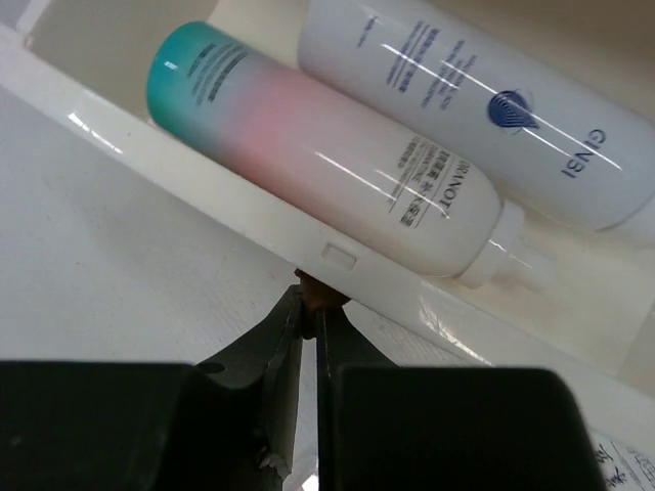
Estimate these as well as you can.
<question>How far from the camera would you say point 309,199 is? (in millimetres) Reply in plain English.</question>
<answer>Point 309,199 is at a depth of 144 millimetres.</answer>
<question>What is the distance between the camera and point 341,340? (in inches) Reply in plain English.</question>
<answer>Point 341,340 is at a depth of 3.9 inches.</answer>
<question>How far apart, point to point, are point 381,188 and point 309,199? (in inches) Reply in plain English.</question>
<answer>Measured in 3D, the distance from point 381,188 to point 309,199 is 1.0 inches.</answer>
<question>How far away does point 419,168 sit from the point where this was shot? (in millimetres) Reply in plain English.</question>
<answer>Point 419,168 lies at roughly 142 millimetres from the camera.</answer>
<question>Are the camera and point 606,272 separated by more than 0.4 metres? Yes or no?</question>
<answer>no</answer>
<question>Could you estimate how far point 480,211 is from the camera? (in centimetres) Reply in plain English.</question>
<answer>Point 480,211 sits 14.1 centimetres from the camera.</answer>
